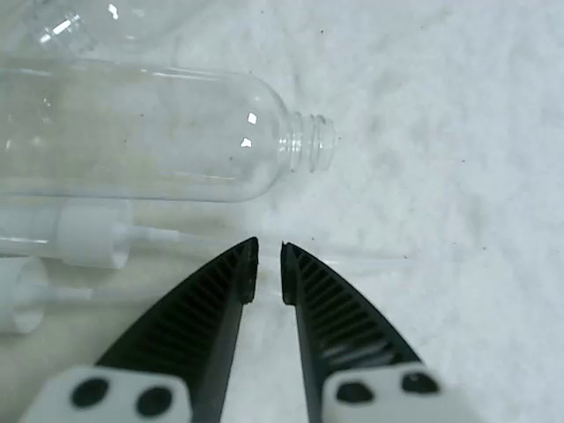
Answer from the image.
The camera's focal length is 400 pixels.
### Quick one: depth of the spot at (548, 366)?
It's 16.0 centimeters away.

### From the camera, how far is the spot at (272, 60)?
I'd say 15.9 centimeters.

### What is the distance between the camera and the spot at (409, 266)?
Estimated at 15.6 centimeters.

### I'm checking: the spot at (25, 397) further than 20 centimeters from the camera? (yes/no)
No.

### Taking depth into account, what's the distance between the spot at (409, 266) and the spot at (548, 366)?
roughly 7.0 centimeters

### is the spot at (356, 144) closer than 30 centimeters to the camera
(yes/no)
Yes.

